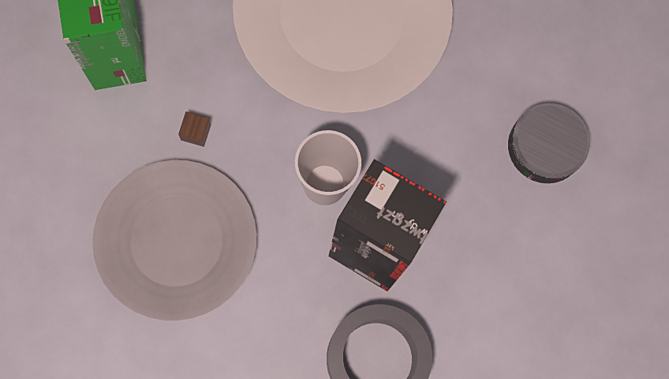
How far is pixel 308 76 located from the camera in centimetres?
106.4

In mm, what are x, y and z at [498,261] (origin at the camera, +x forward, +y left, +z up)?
(1036, -179, -79)

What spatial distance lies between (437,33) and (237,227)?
1.035 feet

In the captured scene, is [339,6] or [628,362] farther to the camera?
[339,6]

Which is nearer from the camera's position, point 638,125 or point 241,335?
point 241,335

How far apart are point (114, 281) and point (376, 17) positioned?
1.365 ft

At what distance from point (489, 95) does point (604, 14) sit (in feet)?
0.57

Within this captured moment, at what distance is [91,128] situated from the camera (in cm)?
104.9

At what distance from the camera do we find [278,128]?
1.06 m

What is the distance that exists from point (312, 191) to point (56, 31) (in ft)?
1.20

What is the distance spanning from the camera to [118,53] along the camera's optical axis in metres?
0.97

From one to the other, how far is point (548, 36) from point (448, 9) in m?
0.12

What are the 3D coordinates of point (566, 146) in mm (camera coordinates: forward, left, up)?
(1032, -252, 47)

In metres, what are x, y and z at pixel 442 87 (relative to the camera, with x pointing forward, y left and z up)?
(1.078, -0.123, 0.116)

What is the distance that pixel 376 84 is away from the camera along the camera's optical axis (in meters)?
1.06

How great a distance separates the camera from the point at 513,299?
102.7 cm

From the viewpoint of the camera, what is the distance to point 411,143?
41.80 inches

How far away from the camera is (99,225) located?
100.8 cm

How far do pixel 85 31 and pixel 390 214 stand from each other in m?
0.35

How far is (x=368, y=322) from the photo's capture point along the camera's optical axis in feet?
3.26
